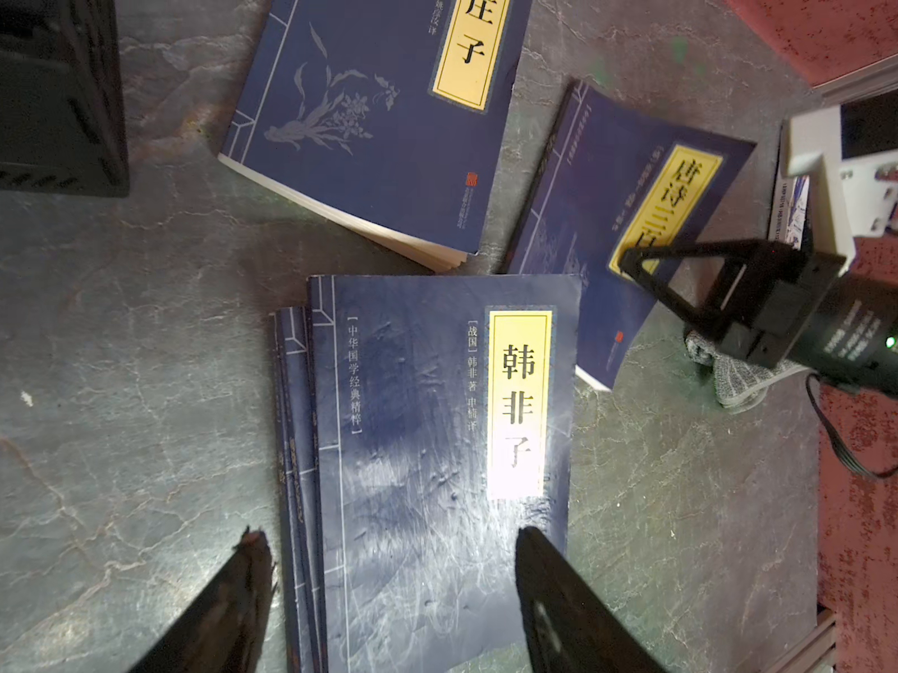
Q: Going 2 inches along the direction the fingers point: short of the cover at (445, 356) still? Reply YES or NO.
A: YES.
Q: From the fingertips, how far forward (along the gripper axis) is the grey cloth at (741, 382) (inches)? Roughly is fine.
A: Around 9 inches.
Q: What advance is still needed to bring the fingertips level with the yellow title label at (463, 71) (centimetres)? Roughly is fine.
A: Around 19 centimetres.
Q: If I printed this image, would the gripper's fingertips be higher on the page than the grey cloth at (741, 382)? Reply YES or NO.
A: NO.
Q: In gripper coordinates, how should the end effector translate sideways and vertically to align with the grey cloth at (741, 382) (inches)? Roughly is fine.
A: Right: 13 inches, down: 4 inches.
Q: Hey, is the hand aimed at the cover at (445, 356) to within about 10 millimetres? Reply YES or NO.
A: NO.
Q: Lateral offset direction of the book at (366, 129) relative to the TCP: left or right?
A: Left.
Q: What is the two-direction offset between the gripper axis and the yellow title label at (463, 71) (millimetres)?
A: Right: 39 millimetres, up: 115 millimetres.
